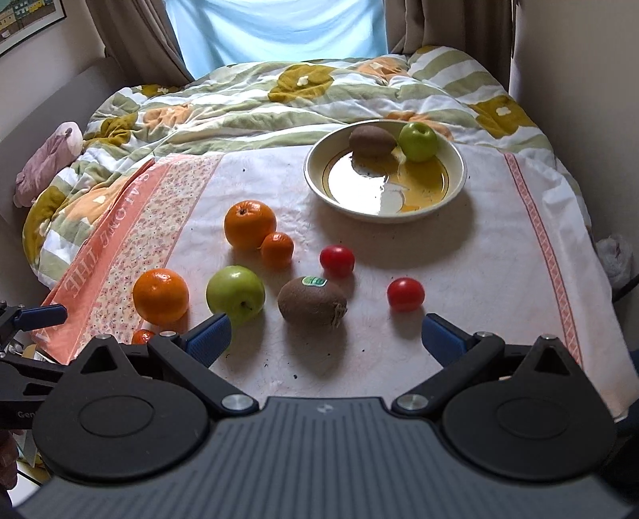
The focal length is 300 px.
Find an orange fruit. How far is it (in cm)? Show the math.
Position in the image: (249, 220)
Opposite edges: (230, 244), (265, 204)
Size in the image = sqrt((265 - 230)^2 + (244 - 204)^2) = 53 px
Real size: about 5.8 cm
Distance = focal length * real size / size in the image = 300 * 5.8 / 53 = 32.8 cm
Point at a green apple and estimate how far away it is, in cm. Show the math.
Position in the image: (236, 292)
Opposite edges: (214, 274), (255, 315)
Size in the image = sqrt((255 - 214)^2 + (315 - 274)^2) = 58 px
Real size: about 5.3 cm
Distance = focal length * real size / size in the image = 300 * 5.3 / 58 = 27.4 cm
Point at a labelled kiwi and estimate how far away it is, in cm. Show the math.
Position in the image: (309, 300)
Opposite edges: (277, 300), (346, 302)
Size in the image = sqrt((346 - 277)^2 + (302 - 300)^2) = 69 px
Real size: about 5.9 cm
Distance = focal length * real size / size in the image = 300 * 5.9 / 69 = 25.7 cm
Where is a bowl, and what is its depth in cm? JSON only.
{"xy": [389, 190], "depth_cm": 35.4}
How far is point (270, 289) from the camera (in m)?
0.299
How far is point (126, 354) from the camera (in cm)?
7.4
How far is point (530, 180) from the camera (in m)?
0.336
